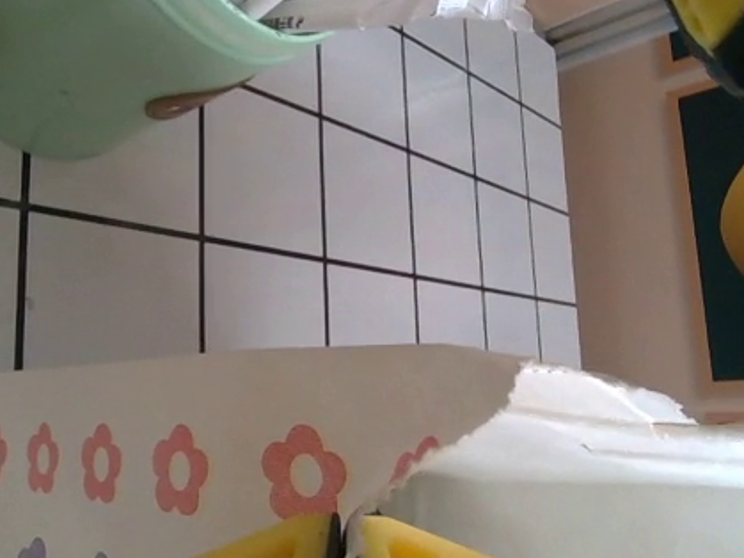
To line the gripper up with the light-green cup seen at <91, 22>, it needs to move 0.08m to the left.
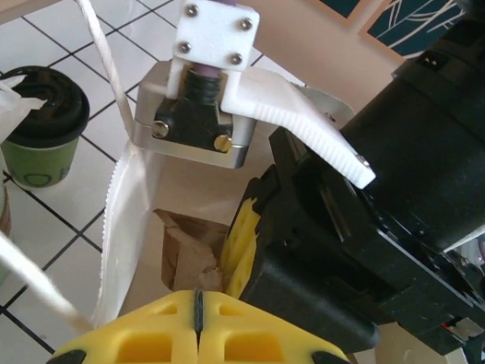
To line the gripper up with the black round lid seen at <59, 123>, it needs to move 0.12m to the left.
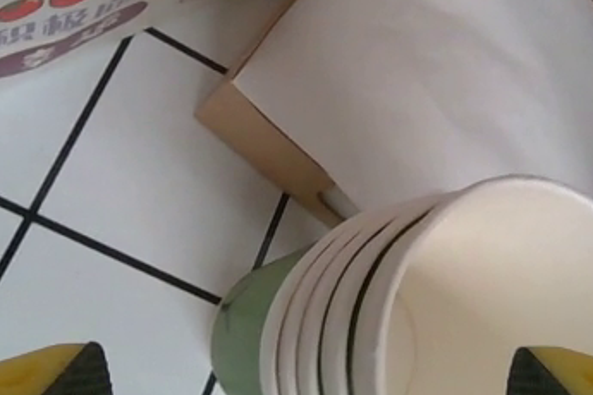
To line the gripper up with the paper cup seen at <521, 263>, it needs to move 0.06m to the right.
